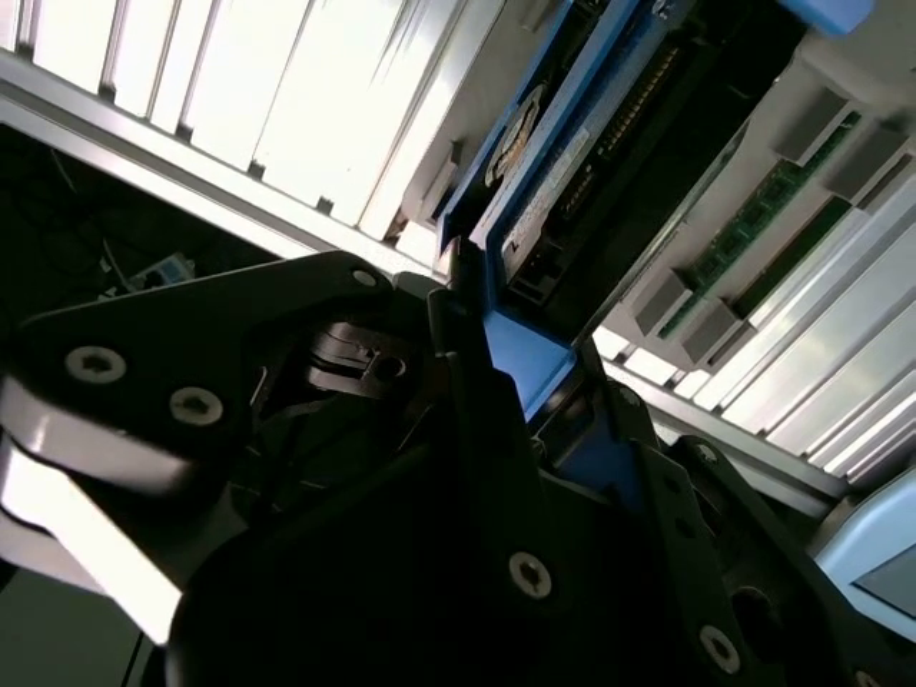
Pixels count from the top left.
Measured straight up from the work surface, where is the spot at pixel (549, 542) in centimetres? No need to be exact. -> 25cm
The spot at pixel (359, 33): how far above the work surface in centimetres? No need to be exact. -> 0cm
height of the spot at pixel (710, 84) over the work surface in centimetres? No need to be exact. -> 18cm
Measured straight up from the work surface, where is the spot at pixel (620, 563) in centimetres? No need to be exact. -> 25cm
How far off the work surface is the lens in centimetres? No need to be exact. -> 30cm
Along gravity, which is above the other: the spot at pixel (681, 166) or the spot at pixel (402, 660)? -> The spot at pixel (402, 660)
